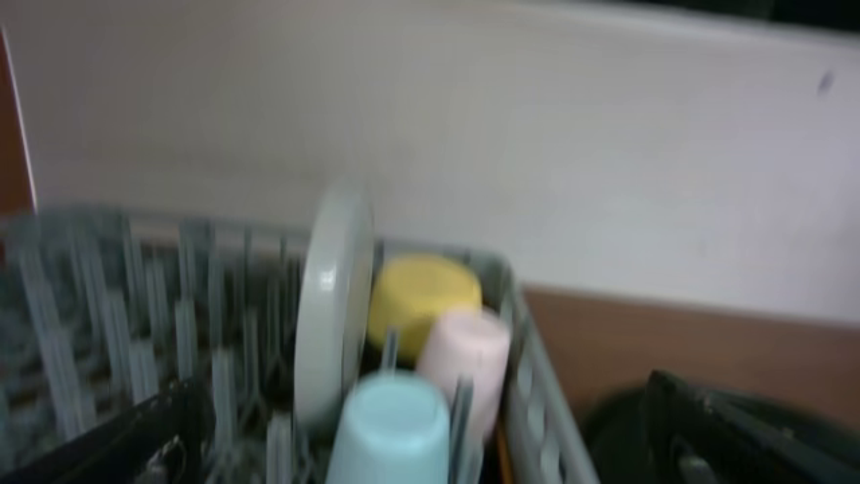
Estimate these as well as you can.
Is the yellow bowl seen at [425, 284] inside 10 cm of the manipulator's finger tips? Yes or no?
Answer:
no
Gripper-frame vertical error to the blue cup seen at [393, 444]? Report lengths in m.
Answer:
down 0.108 m
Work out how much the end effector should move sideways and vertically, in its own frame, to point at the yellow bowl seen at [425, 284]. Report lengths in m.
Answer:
left 0.005 m / down 0.134 m
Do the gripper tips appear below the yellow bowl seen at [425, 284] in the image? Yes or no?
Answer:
yes
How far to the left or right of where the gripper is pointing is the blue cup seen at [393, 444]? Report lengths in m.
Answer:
left 0.018 m
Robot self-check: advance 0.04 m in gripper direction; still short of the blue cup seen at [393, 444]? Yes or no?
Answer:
yes
